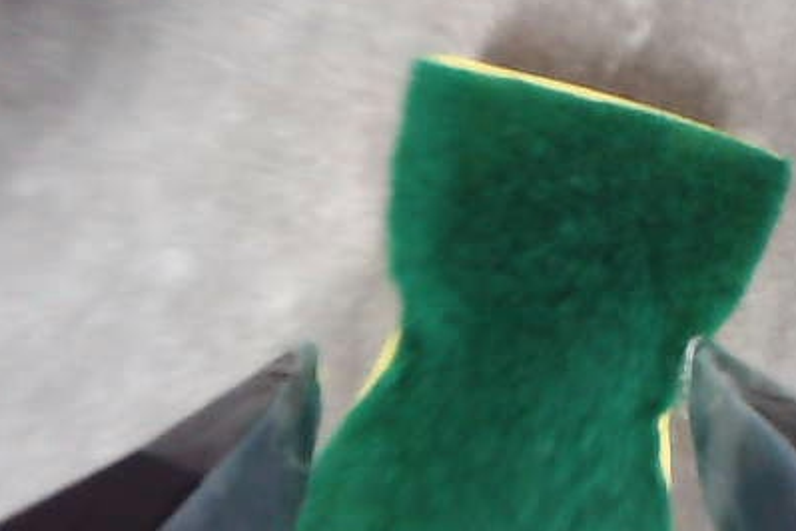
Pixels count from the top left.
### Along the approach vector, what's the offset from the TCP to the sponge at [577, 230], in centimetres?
2.5 centimetres

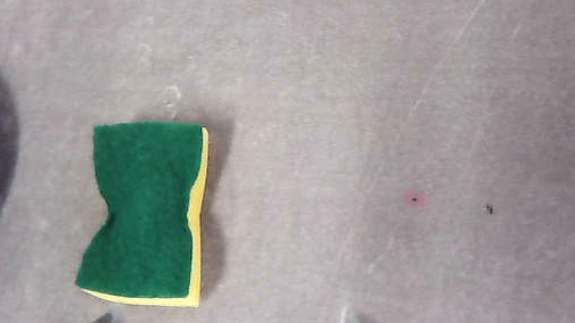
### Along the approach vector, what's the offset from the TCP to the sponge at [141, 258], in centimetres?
13.5 centimetres

